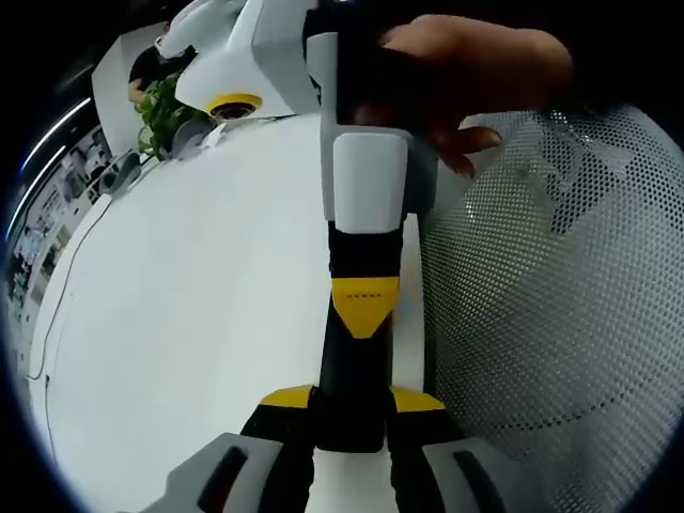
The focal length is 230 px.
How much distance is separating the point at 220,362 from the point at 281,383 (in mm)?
48

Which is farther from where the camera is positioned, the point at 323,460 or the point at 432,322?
the point at 432,322

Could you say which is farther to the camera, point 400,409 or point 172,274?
point 172,274

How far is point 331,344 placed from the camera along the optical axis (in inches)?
4.83

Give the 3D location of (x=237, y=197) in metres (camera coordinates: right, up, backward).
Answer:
(-0.137, 0.088, -0.236)

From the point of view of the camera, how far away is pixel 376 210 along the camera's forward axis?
63 mm

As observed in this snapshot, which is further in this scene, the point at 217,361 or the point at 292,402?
the point at 217,361

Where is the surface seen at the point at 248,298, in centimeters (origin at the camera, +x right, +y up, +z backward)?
(-7.8, -2.1, -15.7)

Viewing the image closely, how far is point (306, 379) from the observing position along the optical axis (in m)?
0.124

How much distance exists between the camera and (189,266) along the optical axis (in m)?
0.177

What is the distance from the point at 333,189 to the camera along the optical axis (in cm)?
6.2

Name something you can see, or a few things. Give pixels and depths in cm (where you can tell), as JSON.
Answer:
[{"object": "green plant", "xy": [160, 106]}, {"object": "white perforated mesh chair", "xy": [556, 321]}, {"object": "long black remote control", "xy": [352, 369], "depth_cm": 10.9}]

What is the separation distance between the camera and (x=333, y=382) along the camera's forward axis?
0.341 feet

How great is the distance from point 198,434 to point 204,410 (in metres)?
0.021

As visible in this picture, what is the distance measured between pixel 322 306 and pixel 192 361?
11.0 cm

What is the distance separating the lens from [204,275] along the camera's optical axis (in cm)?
17.1

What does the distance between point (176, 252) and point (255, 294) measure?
126mm

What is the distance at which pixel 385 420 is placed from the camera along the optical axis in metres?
0.089
